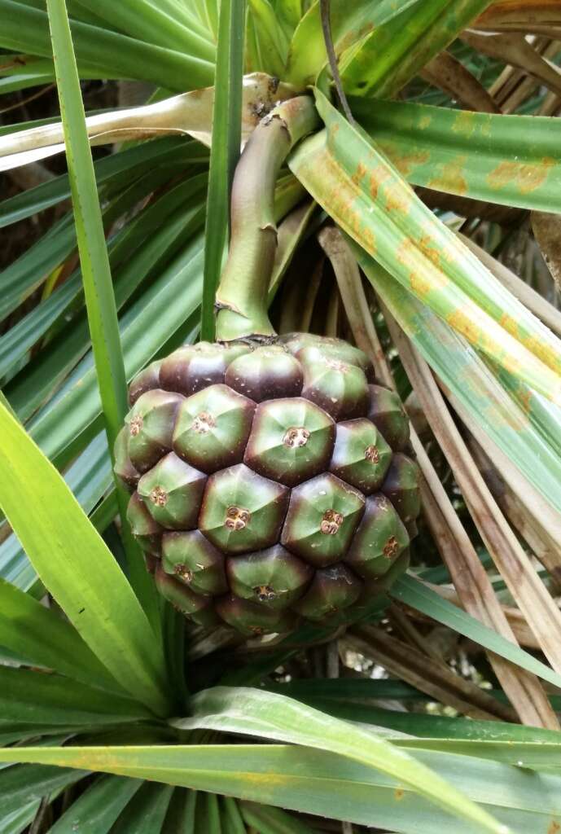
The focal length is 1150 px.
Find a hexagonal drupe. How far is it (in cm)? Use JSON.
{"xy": [213, 427], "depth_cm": 60.1}
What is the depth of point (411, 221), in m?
0.622
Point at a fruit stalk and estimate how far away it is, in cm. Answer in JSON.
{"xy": [257, 222], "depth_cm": 70.6}
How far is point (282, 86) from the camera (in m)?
0.806
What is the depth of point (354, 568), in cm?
62.1
